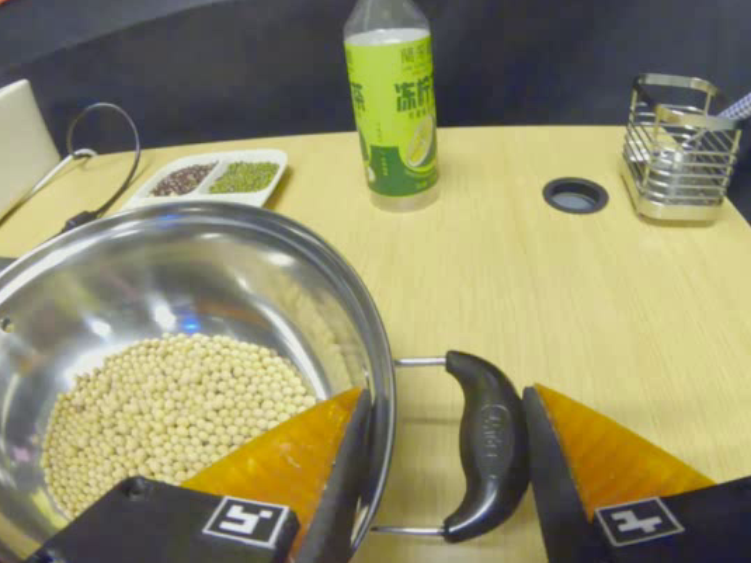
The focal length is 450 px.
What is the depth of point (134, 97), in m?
0.555
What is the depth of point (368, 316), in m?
0.163
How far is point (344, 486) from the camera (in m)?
0.086
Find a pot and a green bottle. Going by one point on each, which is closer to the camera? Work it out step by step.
Pot: pixel (195, 267), depth ~ 23.2 cm
Green bottle: pixel (389, 28), depth ~ 27.9 cm
Compare the depths: 23.2 < 27.9
Answer: pot
